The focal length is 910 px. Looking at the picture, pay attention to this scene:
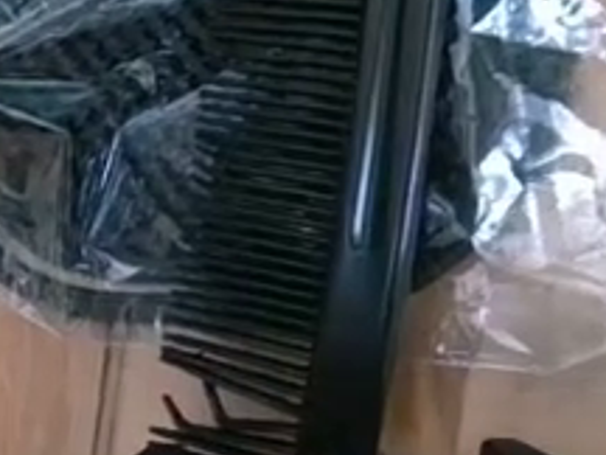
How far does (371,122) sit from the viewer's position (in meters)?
0.11

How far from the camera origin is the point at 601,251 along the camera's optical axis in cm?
11.2

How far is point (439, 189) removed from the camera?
111 millimetres

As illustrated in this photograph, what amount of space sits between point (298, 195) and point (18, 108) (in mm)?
44

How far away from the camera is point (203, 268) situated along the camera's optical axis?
0.12 meters

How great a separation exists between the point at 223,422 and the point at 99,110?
0.04m

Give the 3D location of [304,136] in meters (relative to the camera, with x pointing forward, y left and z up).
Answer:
(0.112, 0.000, 0.011)

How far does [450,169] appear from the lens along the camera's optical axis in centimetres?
11.2

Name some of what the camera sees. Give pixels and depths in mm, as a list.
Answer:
- dark comb (335, 206): 109 mm

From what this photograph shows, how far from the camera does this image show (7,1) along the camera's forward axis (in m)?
0.13

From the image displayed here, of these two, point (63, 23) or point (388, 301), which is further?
point (63, 23)

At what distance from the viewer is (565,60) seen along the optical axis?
0.381 ft

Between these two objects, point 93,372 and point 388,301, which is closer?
point 388,301

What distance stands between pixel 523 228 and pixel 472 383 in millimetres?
20

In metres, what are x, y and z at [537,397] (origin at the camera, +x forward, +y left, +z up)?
(0.112, -0.029, -0.021)

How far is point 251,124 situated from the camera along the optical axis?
4.52 inches

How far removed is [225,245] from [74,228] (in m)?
0.02
